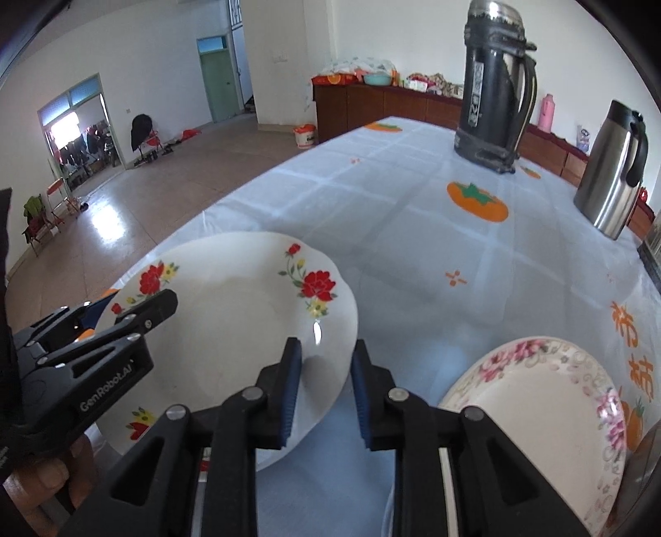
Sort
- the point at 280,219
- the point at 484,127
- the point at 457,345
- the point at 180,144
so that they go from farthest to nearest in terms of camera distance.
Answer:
the point at 180,144, the point at 484,127, the point at 280,219, the point at 457,345

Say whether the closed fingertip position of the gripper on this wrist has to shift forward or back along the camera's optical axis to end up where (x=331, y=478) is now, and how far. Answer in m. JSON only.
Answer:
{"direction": "back", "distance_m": 0.026}

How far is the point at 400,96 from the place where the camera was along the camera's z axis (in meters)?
1.619

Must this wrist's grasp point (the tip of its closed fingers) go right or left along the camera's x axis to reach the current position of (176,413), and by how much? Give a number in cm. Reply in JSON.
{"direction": "left", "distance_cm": 4.5}

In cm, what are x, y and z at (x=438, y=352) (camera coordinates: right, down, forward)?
(7.4, 4.5, 14.7)

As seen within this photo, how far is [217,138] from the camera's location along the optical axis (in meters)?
3.482

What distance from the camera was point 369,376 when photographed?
0.085m

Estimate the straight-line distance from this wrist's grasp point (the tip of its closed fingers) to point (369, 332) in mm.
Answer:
43

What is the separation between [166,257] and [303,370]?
14.6cm

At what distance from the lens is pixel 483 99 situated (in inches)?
10.45

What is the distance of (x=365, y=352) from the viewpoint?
0.103 metres

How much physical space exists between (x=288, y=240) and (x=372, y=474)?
6.27 inches

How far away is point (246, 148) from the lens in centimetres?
285.9

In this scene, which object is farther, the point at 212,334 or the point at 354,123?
the point at 354,123

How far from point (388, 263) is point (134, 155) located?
5.371 m

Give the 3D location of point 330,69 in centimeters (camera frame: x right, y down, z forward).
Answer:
(6.9, -209.0, 182.2)

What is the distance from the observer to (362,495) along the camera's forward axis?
0.095m

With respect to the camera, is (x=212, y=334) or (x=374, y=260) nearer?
(x=212, y=334)

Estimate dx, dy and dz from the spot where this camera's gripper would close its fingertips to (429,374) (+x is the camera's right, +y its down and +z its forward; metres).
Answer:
(0.064, 0.019, 0.009)

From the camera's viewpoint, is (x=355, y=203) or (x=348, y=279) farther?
(x=355, y=203)

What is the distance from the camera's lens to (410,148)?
15.15 inches

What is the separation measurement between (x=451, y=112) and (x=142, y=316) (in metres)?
2.207

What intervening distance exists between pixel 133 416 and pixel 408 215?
28.6cm

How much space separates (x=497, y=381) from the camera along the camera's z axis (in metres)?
0.110

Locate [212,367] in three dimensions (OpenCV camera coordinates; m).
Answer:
(-0.069, 0.053, 0.143)

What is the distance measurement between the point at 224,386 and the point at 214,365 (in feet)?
0.053

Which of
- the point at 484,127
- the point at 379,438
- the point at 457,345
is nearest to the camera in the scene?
the point at 379,438
